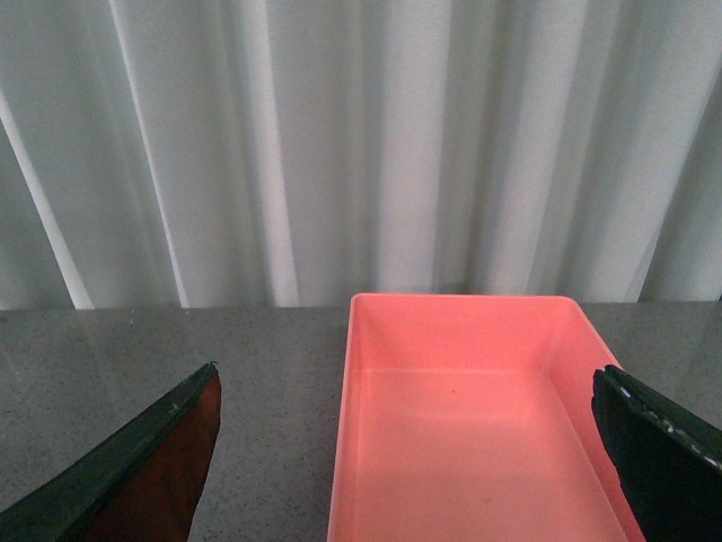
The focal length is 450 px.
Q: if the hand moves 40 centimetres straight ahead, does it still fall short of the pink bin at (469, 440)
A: No
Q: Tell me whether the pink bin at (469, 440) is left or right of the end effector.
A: Right
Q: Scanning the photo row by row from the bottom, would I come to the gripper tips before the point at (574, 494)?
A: No
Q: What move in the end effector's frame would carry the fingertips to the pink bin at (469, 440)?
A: 10.1 centimetres right, 30.0 centimetres down and 23.3 centimetres forward
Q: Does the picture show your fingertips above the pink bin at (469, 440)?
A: Yes
